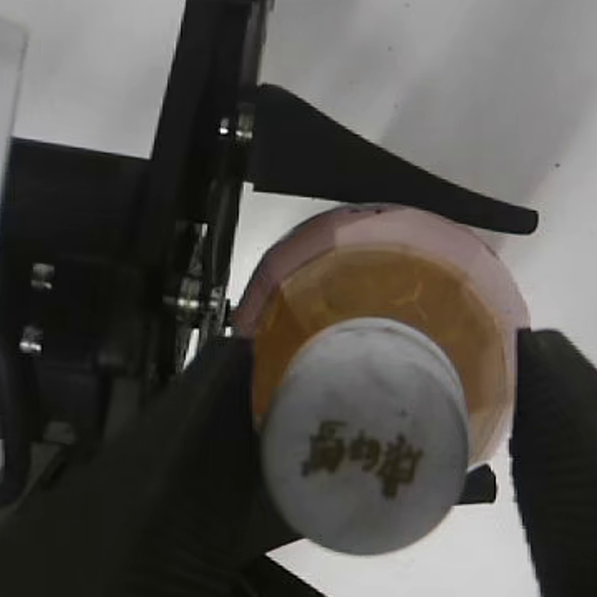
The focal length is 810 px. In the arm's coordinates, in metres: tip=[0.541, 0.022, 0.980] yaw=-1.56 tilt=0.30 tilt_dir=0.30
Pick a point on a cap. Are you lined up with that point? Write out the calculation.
Cap: pixel (360, 458)
Going straight down, the gripper lands at: (384, 394)
Offset right in the picture ~ -0.003 m
Offset up in the picture ~ -0.007 m
Picture right, in the arm's axes = (cos(yaw), sin(yaw)) = (cos(-1.56), sin(-1.56)) = (0.011, -1.000)
Picture up, in the arm's axes = (-sin(yaw), cos(yaw)) = (1.000, 0.011)
Move = offset right * picture right + offset up * picture up = -0.003 * (0.011, -1.000) + (-0.007) * (1.000, 0.011) = (-0.007, 0.003) m
Goal = tip + move = (0.541, 0.022) + (-0.007, 0.003) = (0.534, 0.025) m
Length of the move = sqrt((-0.007)**2 + 0.003**2) = 0.008 m
Lined up (within 0.02 m)? 0.008 < 0.02, so yes
